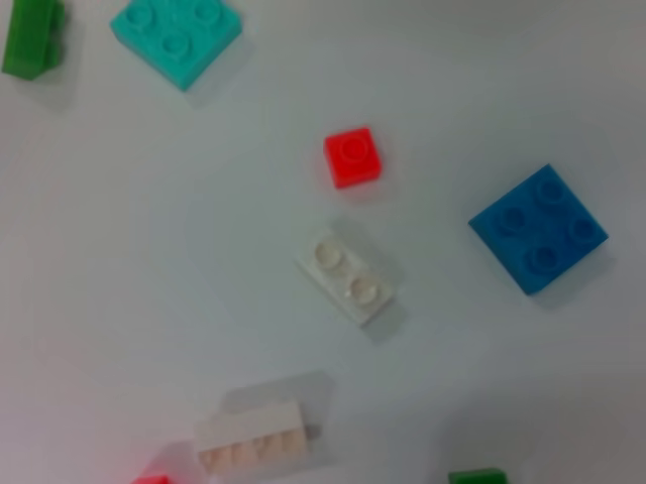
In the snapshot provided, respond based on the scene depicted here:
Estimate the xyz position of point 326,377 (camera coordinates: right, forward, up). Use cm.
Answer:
(-0.1, 19.6, -4.2)

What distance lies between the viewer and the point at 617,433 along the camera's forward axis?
0.197 meters

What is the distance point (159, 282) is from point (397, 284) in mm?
78

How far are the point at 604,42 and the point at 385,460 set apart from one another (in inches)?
6.55

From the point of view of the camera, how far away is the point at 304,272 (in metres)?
0.202

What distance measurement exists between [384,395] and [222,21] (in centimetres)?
13.8

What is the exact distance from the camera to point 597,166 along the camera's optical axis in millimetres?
215

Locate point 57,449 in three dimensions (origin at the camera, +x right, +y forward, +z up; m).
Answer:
(-0.083, 0.188, -0.062)

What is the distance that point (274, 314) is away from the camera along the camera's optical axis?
19.9cm

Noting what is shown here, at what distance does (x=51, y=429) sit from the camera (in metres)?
0.189

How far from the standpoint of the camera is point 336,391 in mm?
195

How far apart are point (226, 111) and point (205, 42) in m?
0.024

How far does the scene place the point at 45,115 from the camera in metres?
0.209

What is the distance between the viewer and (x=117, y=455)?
188 mm

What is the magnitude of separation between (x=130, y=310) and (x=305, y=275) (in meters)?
0.057

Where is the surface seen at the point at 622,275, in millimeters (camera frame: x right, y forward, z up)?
(98, 207, -10)

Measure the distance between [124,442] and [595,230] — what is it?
163mm

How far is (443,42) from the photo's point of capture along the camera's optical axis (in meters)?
0.221
